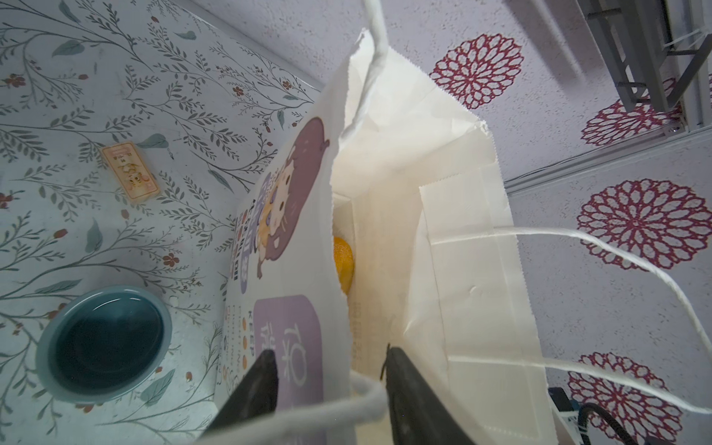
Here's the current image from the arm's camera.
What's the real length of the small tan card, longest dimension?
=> about 6.2 cm
